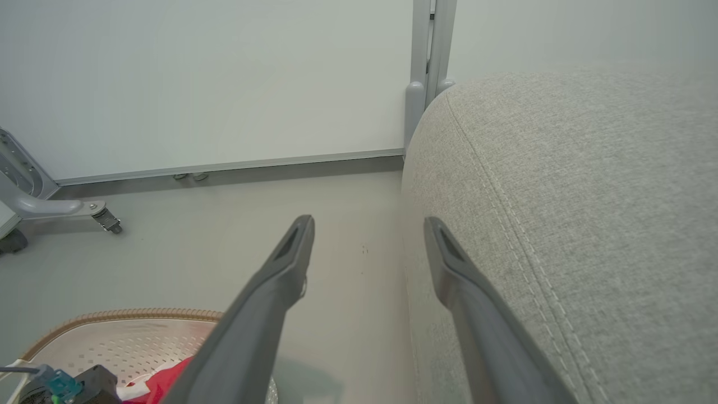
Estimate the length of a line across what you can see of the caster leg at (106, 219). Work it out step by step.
True size ~ 6.1 cm
Edges: (99, 212), (119, 232)
Size in pixels = sqrt((119 - 99)**2 + (232 - 212)**2) = 28 px
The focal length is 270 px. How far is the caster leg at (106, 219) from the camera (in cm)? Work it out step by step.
Distance from the camera = focal length * true size / size in pixels = 270 * 6.1 / 28 = 58.8 cm
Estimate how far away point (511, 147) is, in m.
0.193
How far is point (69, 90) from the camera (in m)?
0.538
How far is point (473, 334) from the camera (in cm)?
6.6
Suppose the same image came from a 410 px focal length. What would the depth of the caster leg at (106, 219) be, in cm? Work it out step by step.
Distance from the camera = focal length * true size / size in pixels = 410 * 6.1 / 28 = 89.3 cm
